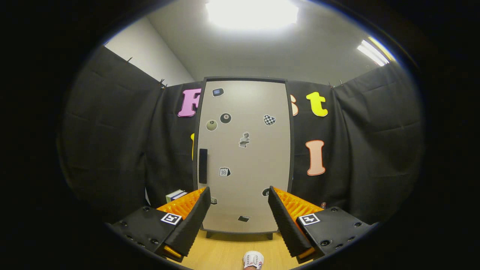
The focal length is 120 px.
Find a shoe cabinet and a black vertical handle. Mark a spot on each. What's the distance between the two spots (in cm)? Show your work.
Shoe cabinet: pixel (243, 157), depth ≈ 44.1 cm
Black vertical handle: pixel (202, 166), depth ≈ 42.7 cm
Gap in the image plane ≈ 15.7 cm
Depth gap = 44.1 - 42.7 = 1.4 cm
Straight-line distance = √(gap in the image plane² + depth gap²) = √(15.7² + 1.4²) = 15.8 cm
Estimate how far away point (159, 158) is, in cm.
84.5
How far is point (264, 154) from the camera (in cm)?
44.0
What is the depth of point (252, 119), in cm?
45.6
